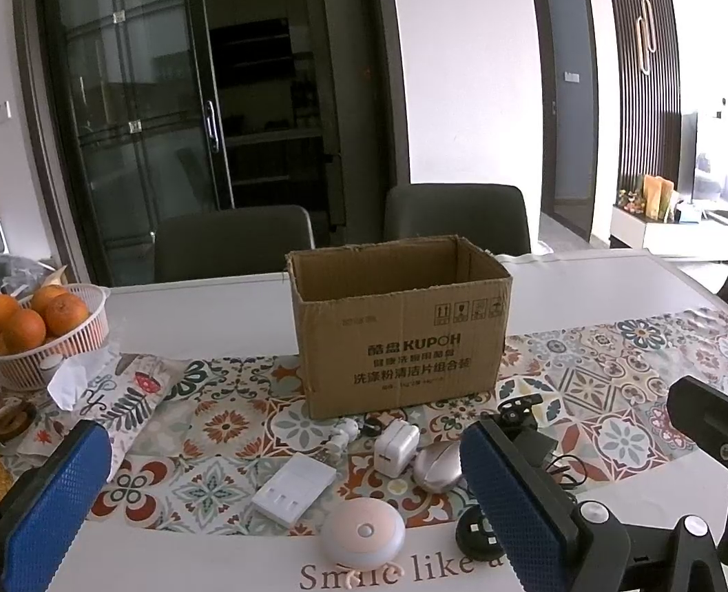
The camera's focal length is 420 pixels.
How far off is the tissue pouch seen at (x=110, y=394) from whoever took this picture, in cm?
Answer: 41 cm
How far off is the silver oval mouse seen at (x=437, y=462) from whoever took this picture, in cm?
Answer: 38 cm
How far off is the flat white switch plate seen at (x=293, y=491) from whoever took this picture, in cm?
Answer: 36 cm
